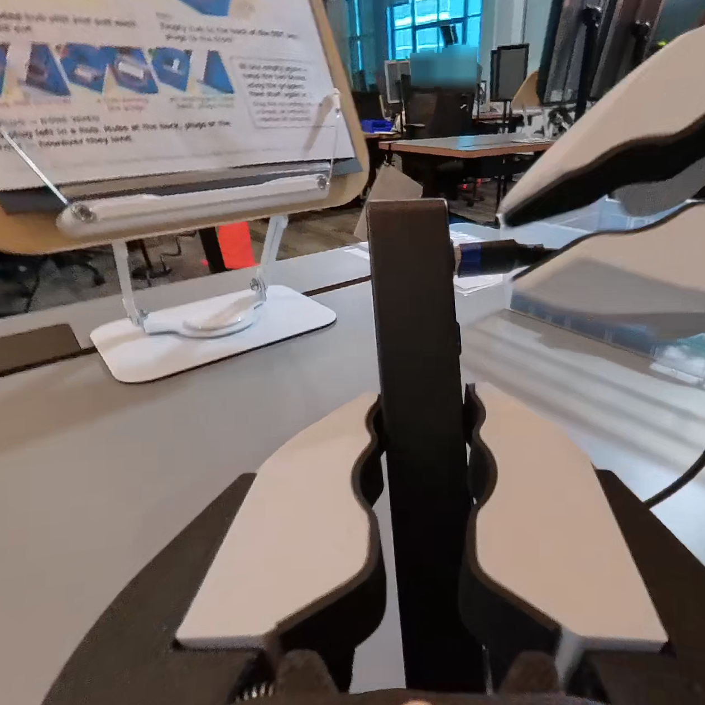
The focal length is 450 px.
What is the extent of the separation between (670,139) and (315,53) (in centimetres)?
43.9

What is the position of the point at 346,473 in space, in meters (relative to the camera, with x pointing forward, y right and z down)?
(0.093, 0.000, 0.026)

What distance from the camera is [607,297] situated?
0.340 ft

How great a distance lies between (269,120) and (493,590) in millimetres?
450

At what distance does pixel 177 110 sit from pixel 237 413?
9.25 inches

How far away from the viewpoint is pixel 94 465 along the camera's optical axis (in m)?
0.334

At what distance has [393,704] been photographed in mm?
46

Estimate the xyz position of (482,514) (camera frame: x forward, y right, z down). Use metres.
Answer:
(0.076, 0.024, 0.030)

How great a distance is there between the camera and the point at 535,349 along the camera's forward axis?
0.421 meters

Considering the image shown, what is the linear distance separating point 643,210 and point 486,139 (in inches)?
113.61

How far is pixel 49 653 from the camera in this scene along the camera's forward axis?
0.685 ft

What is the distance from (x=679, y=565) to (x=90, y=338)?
1.896 feet

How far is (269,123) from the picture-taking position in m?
0.440

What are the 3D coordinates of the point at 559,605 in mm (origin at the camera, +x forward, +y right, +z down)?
(58, 31, 38)

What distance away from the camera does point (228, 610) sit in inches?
2.57

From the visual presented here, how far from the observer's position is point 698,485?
24.0 cm

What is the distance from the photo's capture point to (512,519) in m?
0.074
